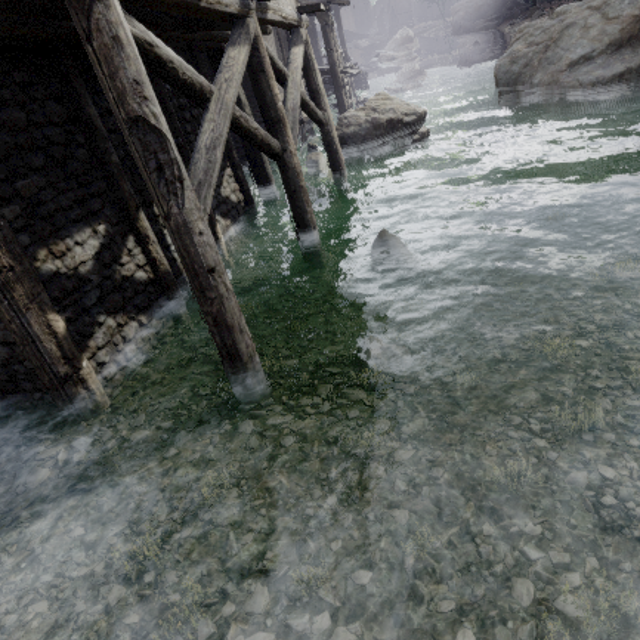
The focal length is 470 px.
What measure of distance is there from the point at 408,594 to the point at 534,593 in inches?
36.9

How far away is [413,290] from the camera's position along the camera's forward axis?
815 centimetres

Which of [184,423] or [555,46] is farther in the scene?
[555,46]

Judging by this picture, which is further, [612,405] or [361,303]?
[361,303]

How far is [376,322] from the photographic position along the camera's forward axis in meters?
7.42

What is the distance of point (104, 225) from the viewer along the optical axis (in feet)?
24.4

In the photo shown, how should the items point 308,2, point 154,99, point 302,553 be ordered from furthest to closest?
point 308,2 > point 154,99 > point 302,553

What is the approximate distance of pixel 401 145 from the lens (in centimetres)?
1826

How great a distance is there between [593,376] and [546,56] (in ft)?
64.1

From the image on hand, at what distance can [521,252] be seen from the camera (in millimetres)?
8527

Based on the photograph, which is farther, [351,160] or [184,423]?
[351,160]

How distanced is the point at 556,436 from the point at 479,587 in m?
1.87

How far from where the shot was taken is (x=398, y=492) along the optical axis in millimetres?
4369

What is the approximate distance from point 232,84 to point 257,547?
6.18 meters

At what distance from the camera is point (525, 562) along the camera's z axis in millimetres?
3469

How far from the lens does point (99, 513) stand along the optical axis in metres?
4.95

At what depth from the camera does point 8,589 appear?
14.2 ft

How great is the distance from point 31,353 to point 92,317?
0.93 metres

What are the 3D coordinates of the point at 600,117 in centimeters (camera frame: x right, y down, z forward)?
(981, -699, 1616)

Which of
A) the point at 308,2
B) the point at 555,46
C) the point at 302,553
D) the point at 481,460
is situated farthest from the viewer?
the point at 308,2

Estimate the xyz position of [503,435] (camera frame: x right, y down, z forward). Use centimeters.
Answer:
(193, 121, 471)

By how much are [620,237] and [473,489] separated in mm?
6434

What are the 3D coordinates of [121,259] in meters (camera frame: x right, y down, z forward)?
(-2.99, -0.89, 7.67)
